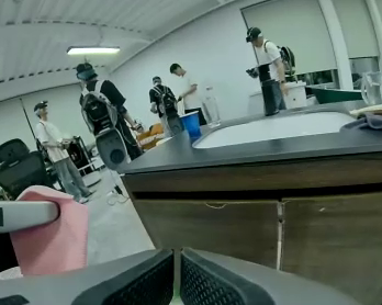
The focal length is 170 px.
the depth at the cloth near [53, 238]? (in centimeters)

13.6 cm.

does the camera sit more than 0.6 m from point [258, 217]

Nope.

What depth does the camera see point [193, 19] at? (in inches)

123.7 in.

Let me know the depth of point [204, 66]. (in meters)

3.501 m.

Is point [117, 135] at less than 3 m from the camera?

Yep.

